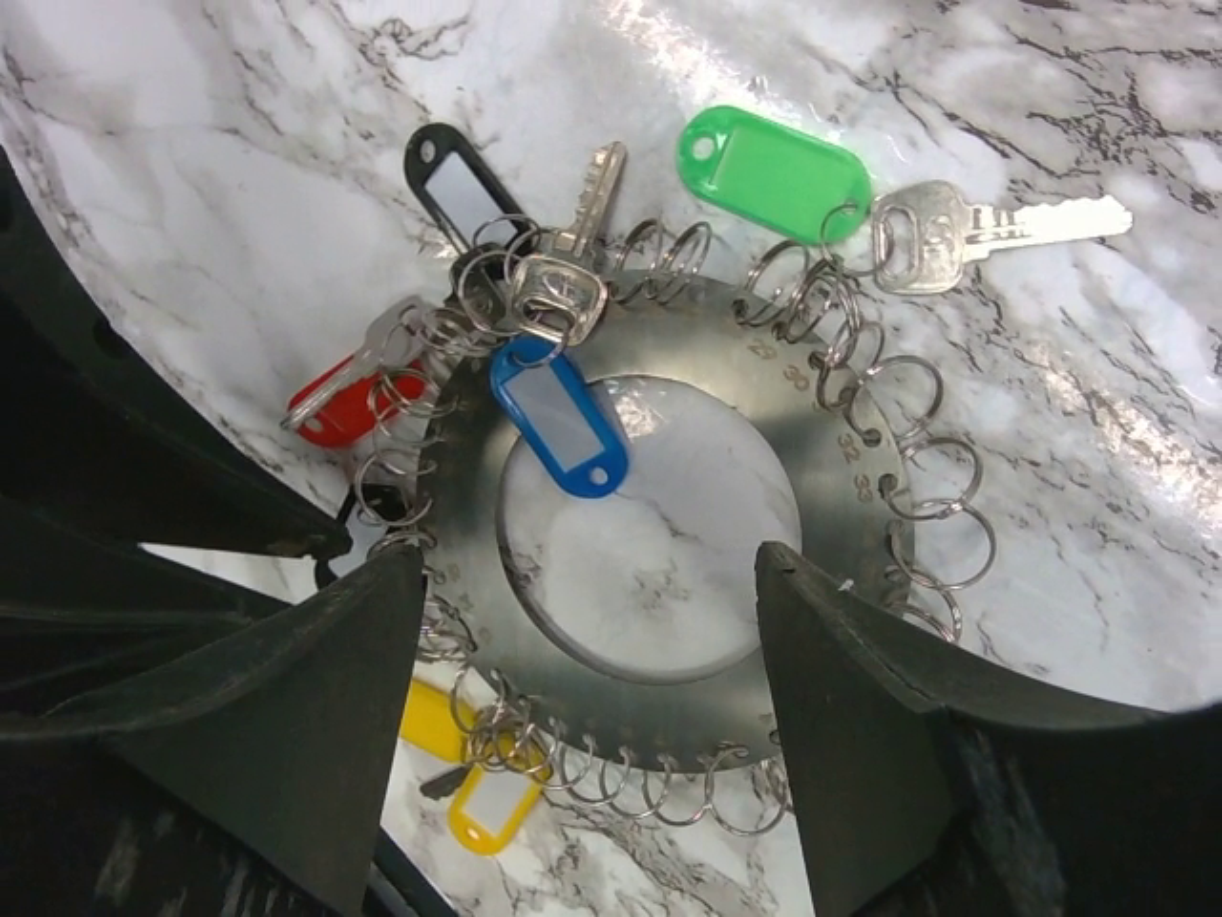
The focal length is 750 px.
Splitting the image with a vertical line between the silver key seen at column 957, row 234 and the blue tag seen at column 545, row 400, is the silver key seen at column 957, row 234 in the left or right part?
right

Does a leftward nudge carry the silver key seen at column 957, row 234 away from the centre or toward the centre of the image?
toward the centre

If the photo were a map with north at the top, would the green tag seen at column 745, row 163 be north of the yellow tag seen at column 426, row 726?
yes

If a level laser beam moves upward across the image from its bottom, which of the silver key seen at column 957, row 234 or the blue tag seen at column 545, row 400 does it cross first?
the blue tag

